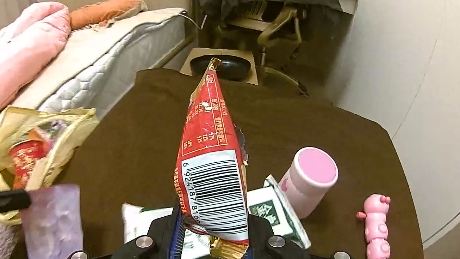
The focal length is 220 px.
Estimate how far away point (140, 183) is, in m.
0.242
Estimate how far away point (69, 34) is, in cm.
85.1
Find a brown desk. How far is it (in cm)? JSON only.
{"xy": [146, 135], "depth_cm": 29.7}
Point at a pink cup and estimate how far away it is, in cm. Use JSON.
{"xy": [310, 185], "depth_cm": 18.4}
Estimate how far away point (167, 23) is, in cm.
87.0
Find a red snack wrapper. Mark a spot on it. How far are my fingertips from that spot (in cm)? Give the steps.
Where the fingertips would meet: at (211, 206), depth ≈ 12.9 cm
Red snack wrapper: at (214, 163), depth ≈ 8.2 cm
Ahead = object depth - fingertip depth = 8.2 - 12.9 = -4.7 cm
Right of the fingertips ≈ 0.1 cm
Down from the fingertips ≈ -3.0 cm
Total distance = √(ahead² + right² + down²) = √((-4.7)² + 0.1² + (-3.0)²) = 5.6 cm
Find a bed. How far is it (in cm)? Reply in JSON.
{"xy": [125, 50], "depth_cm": 63.0}
